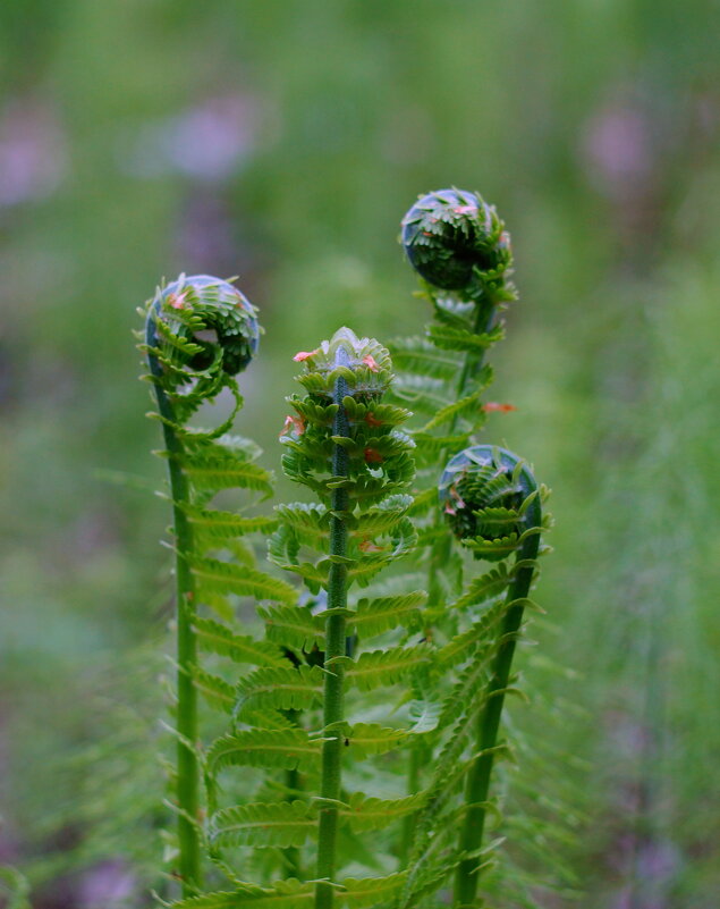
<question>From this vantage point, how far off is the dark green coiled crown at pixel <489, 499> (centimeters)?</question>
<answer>53.5 centimeters</answer>
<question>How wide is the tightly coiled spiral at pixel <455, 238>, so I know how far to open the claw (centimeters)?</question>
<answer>4.1 centimeters</answer>
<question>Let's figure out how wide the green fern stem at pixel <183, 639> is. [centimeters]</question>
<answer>0.7 centimeters</answer>
